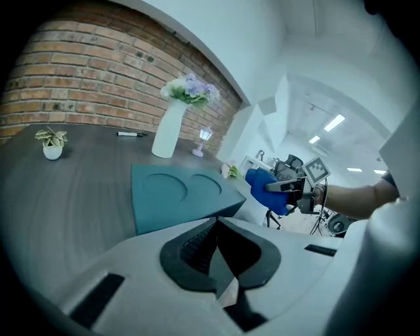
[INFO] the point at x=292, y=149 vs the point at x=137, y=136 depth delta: 372.8 centimetres
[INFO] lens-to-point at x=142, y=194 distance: 12.3 centimetres
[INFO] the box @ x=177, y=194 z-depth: 15.8 centimetres
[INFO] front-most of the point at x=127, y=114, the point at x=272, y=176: the point at x=272, y=176
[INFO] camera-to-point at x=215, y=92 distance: 30.9 centimetres
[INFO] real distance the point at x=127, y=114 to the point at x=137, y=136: 17.3 centimetres
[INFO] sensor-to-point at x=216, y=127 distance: 106.1 centimetres
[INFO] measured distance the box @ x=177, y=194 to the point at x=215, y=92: 36.3 centimetres
